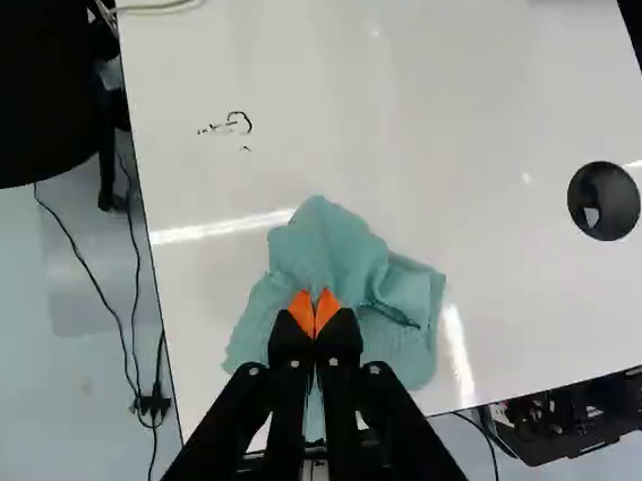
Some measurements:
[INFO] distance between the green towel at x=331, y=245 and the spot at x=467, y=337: 0.196 m
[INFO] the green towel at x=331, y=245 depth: 0.206 m
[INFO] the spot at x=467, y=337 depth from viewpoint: 0.285 m
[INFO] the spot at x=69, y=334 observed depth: 1.016 m
